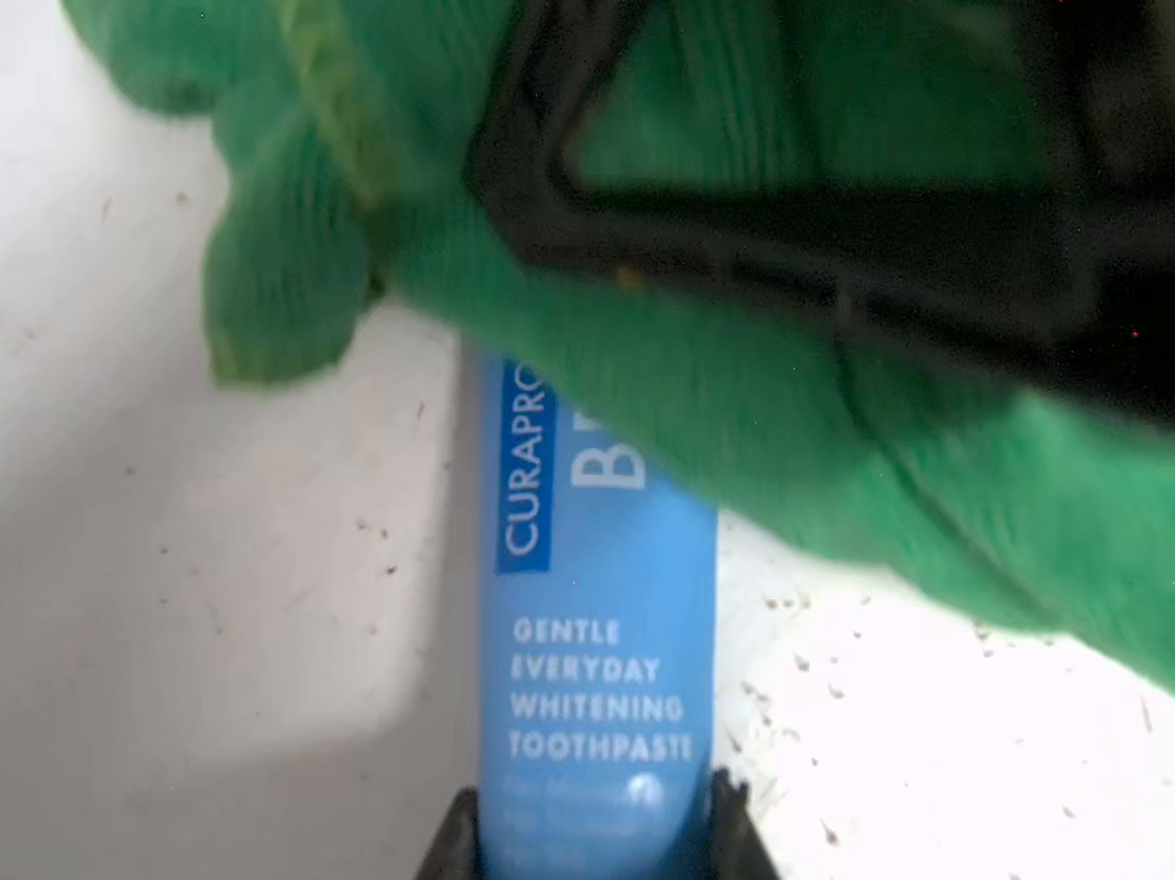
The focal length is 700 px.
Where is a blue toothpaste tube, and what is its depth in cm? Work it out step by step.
Pixel: (596, 543)
Endpoints: (482, 709), (711, 710)
Span in pixels = sqrt((711 - 482)^2 + (710 - 709)^2) = 229 px
Actual span ≈ 3.0 cm
Depth = focal length * actual span / span in pixels = 700 * 3.0 / 229 = 9.2 cm
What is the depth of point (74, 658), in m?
0.106
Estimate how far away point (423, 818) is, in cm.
10.3
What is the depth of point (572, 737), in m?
0.087
